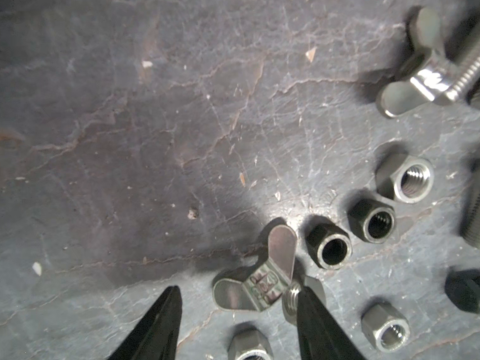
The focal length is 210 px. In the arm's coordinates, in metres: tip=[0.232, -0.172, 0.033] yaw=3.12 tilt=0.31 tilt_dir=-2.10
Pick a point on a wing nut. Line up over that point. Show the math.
Wing nut: pixel (258, 284)
Spot straight below the gripper: (229, 272)
Error right in the picture ≈ 0.013 m
Error up in the picture ≈ -0.002 m
Picture right, in the arm's axes = (cos(yaw), sin(yaw)) = (cos(3.12), sin(3.12)) = (-1.000, 0.022)
Picture up, in the arm's axes = (-sin(yaw), cos(yaw)) = (-0.022, -1.000)
Move = error right × picture right + error up × picture up = 0.013 × (-1.000, 0.022) + (-0.002) × (-0.022, -1.000) = (-0.013, 0.002) m
New position = tip + move = (0.232, -0.172) + (-0.013, 0.002) = (0.219, -0.170) m
Distance to move = √((-0.013)² + 0.002²) = 0.013 m
Already lined up (within 0.02 m)? 0.013 < 0.02, so yes
